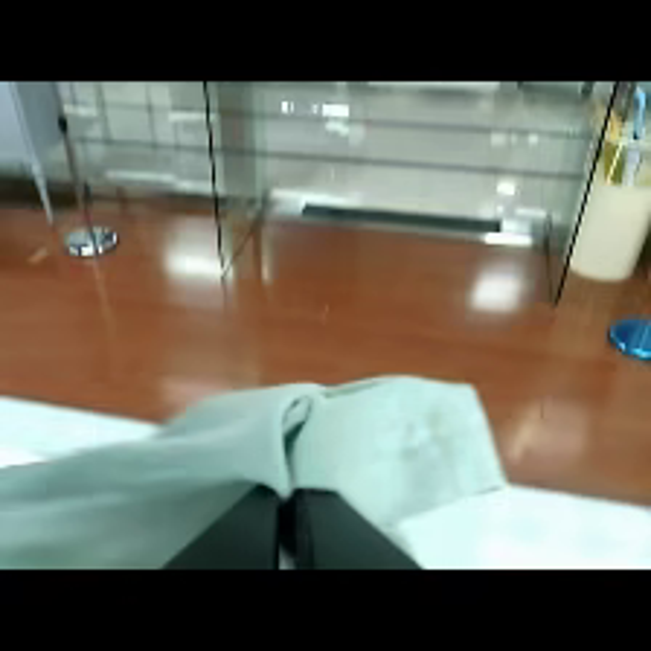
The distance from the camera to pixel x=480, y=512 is 90.6 cm.
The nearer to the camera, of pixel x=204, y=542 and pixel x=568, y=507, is pixel x=204, y=542.
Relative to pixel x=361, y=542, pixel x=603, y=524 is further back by 74.2 cm.
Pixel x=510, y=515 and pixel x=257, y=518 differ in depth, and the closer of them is pixel x=257, y=518.
